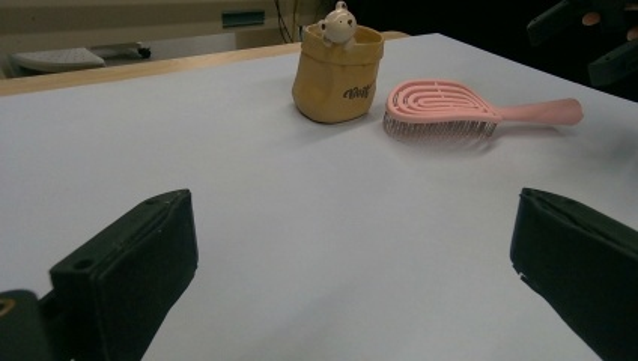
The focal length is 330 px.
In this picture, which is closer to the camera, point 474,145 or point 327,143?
point 327,143

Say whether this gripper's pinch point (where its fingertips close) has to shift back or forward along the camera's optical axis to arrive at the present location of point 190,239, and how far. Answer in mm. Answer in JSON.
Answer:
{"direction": "back", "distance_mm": 32}

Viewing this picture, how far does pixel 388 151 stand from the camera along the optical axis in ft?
0.986

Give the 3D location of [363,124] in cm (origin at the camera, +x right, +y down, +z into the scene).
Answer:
(4.5, -5.8, 33.6)

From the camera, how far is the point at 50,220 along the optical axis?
0.645 ft

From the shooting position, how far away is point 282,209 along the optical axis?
8.90 inches

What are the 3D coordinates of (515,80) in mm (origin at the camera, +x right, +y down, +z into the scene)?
(300, -154, 497)

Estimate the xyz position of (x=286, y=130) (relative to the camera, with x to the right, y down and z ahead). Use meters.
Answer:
(-0.031, -0.048, 0.310)

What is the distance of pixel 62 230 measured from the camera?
0.627ft

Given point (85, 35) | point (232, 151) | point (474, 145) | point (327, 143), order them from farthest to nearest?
point (85, 35)
point (474, 145)
point (327, 143)
point (232, 151)

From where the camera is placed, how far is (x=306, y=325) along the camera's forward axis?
164 millimetres

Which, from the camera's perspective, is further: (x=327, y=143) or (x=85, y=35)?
(x=85, y=35)

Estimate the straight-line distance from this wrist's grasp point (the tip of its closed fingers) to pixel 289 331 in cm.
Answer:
8.5

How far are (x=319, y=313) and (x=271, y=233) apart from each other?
0.199 ft

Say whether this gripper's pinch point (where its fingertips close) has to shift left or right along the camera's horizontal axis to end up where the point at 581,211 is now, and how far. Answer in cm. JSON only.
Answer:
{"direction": "right", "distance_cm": 5.0}

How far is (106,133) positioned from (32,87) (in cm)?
14.3

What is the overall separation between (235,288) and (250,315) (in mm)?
18

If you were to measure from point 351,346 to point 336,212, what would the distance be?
9.3 cm

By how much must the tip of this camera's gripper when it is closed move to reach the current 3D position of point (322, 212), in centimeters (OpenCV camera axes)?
(-0.7, 1.5, 11.5)

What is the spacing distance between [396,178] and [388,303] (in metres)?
0.117

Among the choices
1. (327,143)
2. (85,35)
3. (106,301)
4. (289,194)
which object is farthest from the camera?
(85,35)

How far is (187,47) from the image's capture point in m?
2.047

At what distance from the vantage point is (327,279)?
0.187m

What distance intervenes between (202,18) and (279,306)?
149.6 cm

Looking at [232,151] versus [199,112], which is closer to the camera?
[232,151]

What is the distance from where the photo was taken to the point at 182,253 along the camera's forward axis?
79 mm

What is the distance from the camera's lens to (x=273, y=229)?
211 mm
